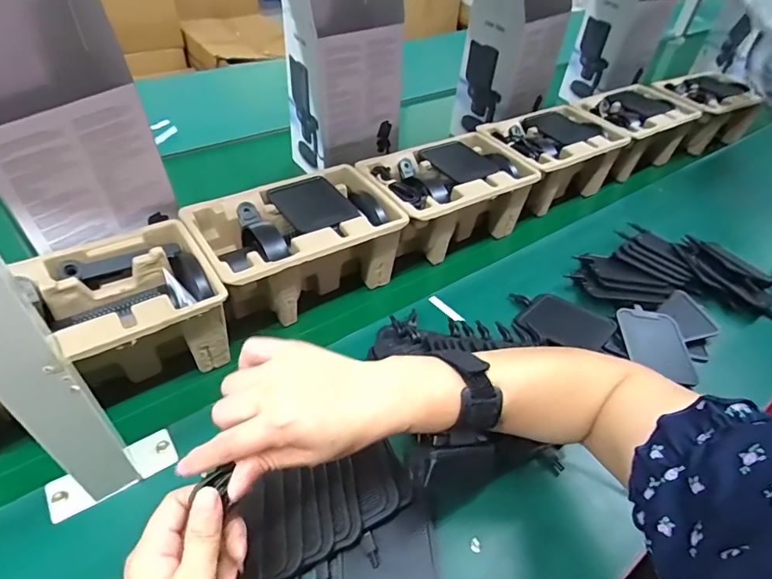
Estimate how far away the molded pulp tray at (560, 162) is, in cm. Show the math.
Opposite edges: (527, 206), (630, 138)
Physical span ≈ 21.0 cm
Apparent span = √((630 - 527)² + (206 - 138)²) = 123 px
Focal length ≈ 470 px
Depth = focal length × physical span / apparent span = 470 × 21.0 / 123 = 80.2 cm
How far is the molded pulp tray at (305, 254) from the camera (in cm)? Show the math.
Opposite edges: (215, 271), (409, 219)
Physical span ≈ 24.8 cm
Apparent span = √((409 - 215)² + (271 - 219)²) = 201 px
Depth = focal length × physical span / apparent span = 470 × 24.8 / 201 = 58.0 cm
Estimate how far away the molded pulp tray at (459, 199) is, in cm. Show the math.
Opposite edges: (401, 234), (540, 177)
Physical span ≈ 21.9 cm
Apparent span = √((540 - 401)² + (234 - 177)²) = 150 px
Depth = focal length × physical span / apparent span = 470 × 21.9 / 150 = 68.6 cm
